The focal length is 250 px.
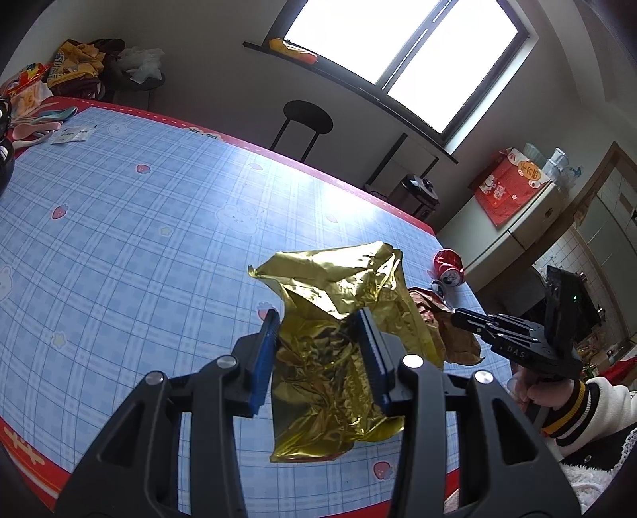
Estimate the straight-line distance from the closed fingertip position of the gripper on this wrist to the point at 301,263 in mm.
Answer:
32

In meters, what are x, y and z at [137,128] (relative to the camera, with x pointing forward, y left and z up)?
(0.357, 0.380, 0.269)

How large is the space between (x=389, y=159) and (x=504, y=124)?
3.405 ft

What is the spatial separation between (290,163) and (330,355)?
20.16 inches

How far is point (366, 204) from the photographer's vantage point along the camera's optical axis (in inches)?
23.22

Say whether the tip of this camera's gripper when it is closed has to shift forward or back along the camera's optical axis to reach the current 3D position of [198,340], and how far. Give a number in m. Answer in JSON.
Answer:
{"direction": "forward", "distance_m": 0.080}

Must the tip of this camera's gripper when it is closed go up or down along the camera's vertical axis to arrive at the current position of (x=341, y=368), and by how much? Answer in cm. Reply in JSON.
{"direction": "down", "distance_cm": 1.8}

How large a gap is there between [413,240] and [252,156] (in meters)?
0.437

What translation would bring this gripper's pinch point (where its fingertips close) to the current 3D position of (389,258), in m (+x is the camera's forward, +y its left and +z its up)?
(0.021, -0.045, 0.034)

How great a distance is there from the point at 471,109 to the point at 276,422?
6.685ft

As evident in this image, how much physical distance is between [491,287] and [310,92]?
6.887 feet

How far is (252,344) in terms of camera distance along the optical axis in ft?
0.299

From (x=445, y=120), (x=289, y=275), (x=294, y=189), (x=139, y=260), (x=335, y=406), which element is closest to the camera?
(x=335, y=406)

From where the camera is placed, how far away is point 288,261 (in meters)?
0.132

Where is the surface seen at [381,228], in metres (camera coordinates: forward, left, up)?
(0.549, -0.143, 0.064)

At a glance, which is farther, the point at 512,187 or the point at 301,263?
the point at 512,187

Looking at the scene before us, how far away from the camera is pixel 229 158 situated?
1.428 ft

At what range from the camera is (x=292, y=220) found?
1.330ft

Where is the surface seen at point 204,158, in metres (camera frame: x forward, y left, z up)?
(0.397, 0.214, 0.182)

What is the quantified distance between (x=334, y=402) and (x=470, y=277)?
6.262 ft

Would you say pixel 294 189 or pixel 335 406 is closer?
pixel 335 406

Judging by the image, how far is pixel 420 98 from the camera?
1.284 meters

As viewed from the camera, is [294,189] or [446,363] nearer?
[446,363]

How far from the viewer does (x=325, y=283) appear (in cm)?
12.5

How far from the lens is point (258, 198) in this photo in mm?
399

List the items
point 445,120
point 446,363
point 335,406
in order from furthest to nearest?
point 445,120 → point 446,363 → point 335,406

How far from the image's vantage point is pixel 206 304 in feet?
0.786
